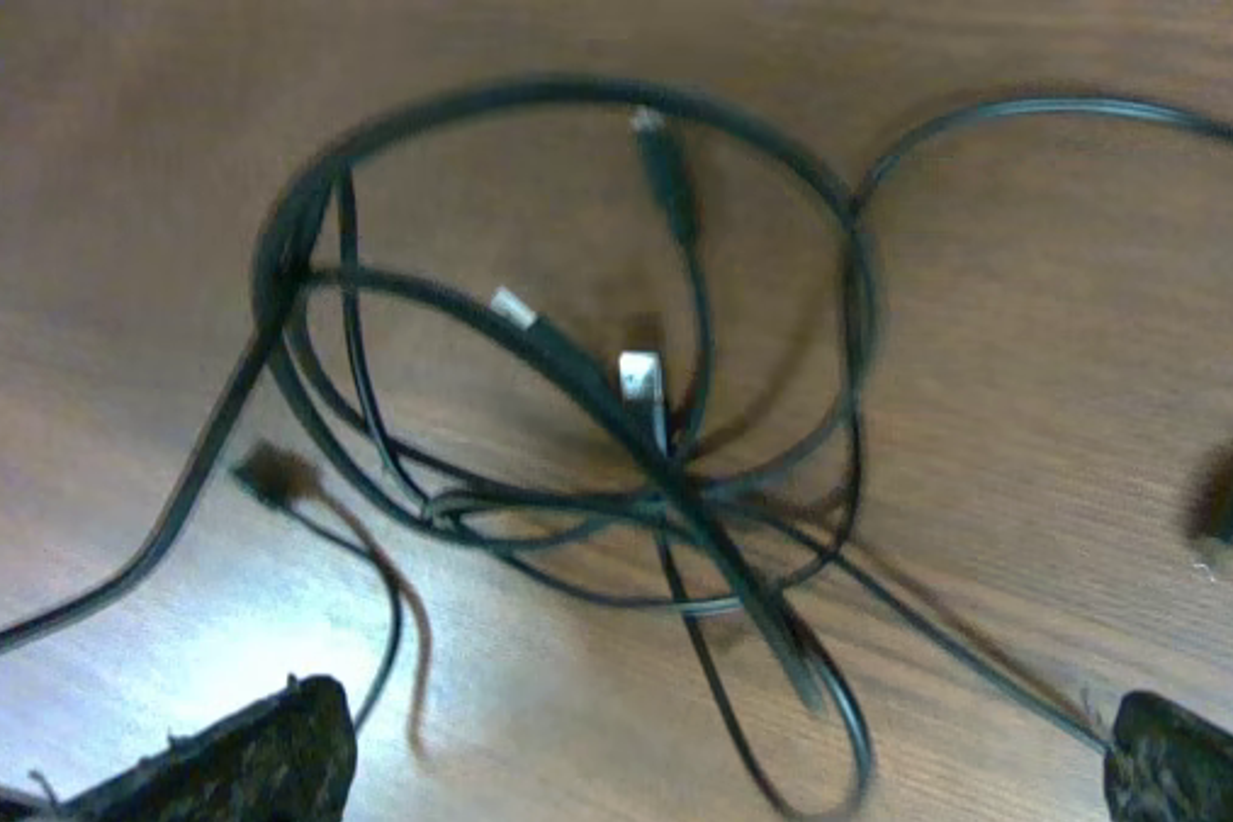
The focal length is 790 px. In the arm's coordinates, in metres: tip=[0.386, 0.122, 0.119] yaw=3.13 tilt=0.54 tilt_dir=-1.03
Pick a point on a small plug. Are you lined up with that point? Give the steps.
Small plug: pixel (1226, 490)
Where the gripper would land: (880, 576)
Gap right in the picture ≈ 0.084 m
Gap up in the picture ≈ 0.025 m
Picture right, in the arm's axes = (cos(yaw), sin(yaw)) = (cos(3.13), sin(3.13)) = (-1.000, 0.012)
Picture up, in the arm's axes = (-sin(yaw), cos(yaw)) = (-0.012, -1.000)
Move = gap right × picture right + gap up × picture up = 0.084 × (-1.000, 0.012) + 0.025 × (-0.012, -1.000) = (-0.084, -0.024) m
New position = tip + move = (0.386, 0.122) + (-0.084, -0.024) = (0.302, 0.098) m
Distance to move = √((-0.084)² + (-0.024)²) = 0.087 m
Lined up (within 0.02 m)? 0.087 ≥ 0.02, so no
